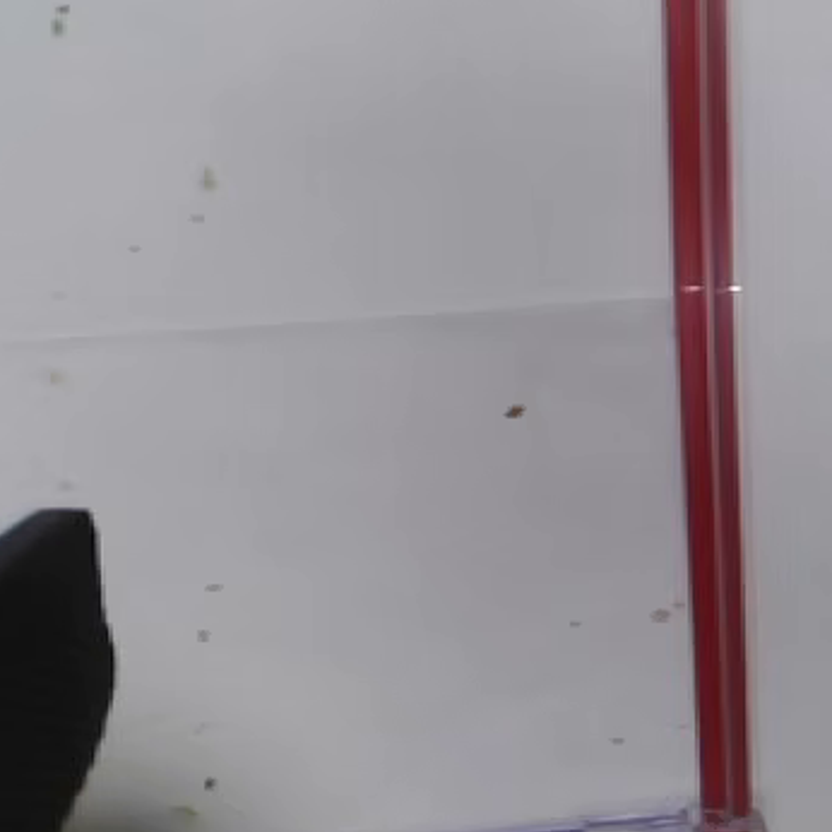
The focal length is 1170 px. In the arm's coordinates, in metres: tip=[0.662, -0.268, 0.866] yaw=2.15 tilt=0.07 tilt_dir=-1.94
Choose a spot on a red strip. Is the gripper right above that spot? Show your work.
Red strip: pixel (722, 669)
Going straight down, the gripper lands at: (537, 296)
Offset right in the picture ≈ 0.038 m
Offset up in the picture ≈ -0.079 m
Picture right, in the arm's axes = (cos(yaw), sin(yaw)) = (cos(2.15), sin(2.15)) = (-0.547, 0.837)
Picture up, in the arm's axes = (-sin(yaw), cos(yaw)) = (-0.837, -0.547)
Move = offset right × picture right + offset up × picture up = 0.038 × (-0.547, 0.837) + (-0.079) × (-0.837, -0.547) = (0.045, 0.075) m
Target = tip + move = (0.662, -0.268) + (0.045, 0.075) = (0.707, -0.193) m
Length of the move = √(0.045² + 0.075²) = 0.087 m
Lined up (within 0.02 m)? 0.087 ≥ 0.02, so no
